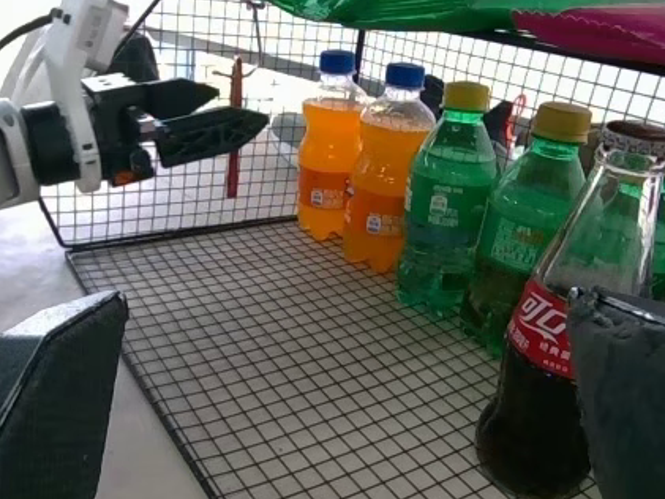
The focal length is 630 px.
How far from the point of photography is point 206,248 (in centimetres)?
51.8

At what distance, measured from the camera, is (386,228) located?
49.6cm

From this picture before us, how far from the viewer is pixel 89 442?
82 mm

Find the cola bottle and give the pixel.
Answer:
(567, 346)

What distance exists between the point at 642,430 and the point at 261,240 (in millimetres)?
476

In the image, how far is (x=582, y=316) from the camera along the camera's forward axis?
0.100 metres

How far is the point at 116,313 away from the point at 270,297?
36.2cm

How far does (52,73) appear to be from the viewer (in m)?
0.332

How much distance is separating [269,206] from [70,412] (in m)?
0.551

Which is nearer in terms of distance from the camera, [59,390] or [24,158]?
[59,390]

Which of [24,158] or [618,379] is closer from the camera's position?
[618,379]

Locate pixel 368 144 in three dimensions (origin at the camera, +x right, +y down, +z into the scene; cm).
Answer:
(2.7, -8.0, 48.3)

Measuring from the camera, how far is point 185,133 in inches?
15.03

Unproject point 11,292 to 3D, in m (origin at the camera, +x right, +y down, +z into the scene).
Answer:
(-0.222, 0.030, 0.415)

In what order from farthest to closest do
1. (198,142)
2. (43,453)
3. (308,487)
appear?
1. (198,142)
2. (308,487)
3. (43,453)

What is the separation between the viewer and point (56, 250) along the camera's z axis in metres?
0.482

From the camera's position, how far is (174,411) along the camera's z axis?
1.107ft

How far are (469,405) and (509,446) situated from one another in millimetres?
59
